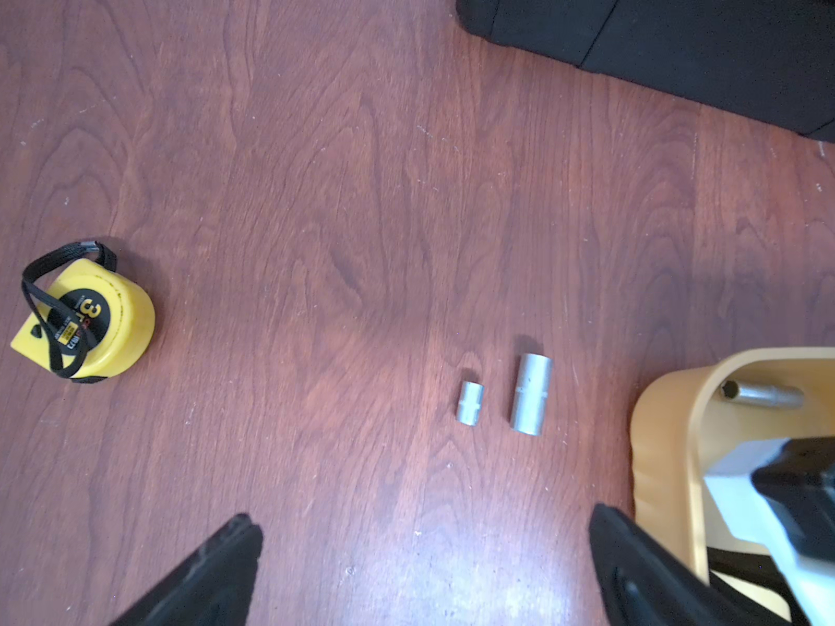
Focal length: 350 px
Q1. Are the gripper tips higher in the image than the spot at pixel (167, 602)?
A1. yes

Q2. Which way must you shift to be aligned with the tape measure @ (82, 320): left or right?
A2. left

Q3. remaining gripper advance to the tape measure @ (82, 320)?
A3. ~10.7 cm

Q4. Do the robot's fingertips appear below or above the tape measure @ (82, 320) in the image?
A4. below

